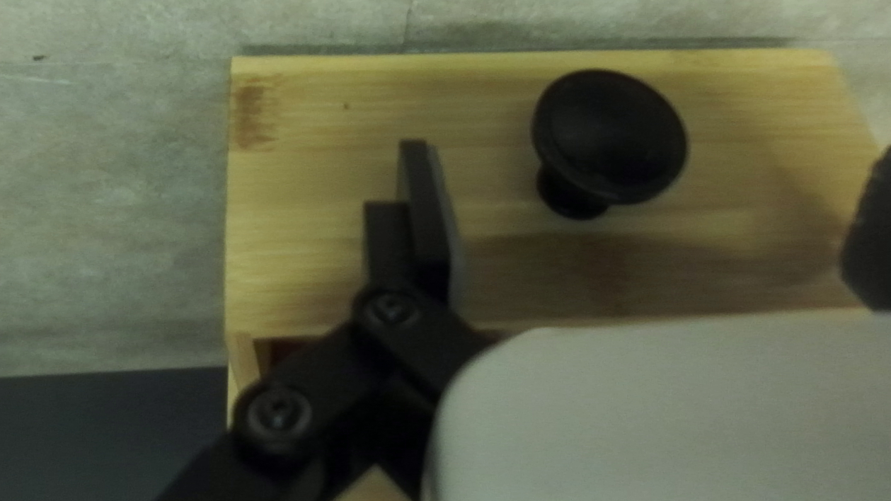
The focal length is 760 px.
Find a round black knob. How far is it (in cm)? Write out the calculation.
Pixel: (611, 145)
Edge pixels: (535, 149), (686, 135)
Apparent span = sqrt((686 - 535)**2 + (149 - 135)**2) = 152 px
Real span ~ 3.1 cm
Distance from the camera = focal length * real span / apparent span = 760 * 3.1 / 152 = 15.5 cm
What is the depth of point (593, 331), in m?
0.081
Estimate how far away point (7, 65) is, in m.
0.197
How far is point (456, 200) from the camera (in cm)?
16.9
